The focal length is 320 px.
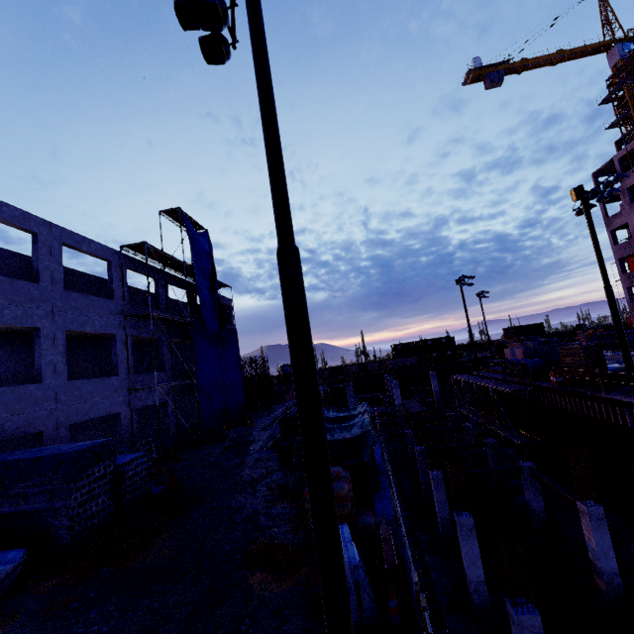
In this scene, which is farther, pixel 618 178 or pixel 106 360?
pixel 106 360

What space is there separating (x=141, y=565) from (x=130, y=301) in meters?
20.4

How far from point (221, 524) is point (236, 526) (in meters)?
0.56

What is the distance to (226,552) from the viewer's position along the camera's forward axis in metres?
7.69

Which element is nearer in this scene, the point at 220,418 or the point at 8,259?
the point at 8,259

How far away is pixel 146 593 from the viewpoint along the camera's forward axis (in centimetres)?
659

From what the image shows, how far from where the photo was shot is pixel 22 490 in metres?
8.55

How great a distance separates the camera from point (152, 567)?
7.54 metres

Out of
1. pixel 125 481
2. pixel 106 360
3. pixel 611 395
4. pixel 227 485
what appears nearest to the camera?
pixel 125 481

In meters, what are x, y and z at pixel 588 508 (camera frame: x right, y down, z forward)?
(10.90, 7.69, 12.71)

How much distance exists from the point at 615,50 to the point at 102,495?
82.7 meters

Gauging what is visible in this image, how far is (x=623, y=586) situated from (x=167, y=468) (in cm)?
2033

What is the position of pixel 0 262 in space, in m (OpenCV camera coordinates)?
(-15.35, -2.67, 15.38)

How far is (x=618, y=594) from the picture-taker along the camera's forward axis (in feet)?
40.2

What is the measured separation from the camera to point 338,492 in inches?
291

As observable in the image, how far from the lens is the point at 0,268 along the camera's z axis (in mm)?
15320

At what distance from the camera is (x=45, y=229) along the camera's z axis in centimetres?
1358

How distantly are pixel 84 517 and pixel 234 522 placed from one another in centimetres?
405

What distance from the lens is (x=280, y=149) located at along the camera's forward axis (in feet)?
15.5

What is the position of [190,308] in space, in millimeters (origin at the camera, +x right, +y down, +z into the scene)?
(-9899, -660, 24844)

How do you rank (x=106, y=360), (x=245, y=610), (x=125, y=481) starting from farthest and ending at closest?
(x=106, y=360), (x=125, y=481), (x=245, y=610)

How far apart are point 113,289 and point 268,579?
16075 mm
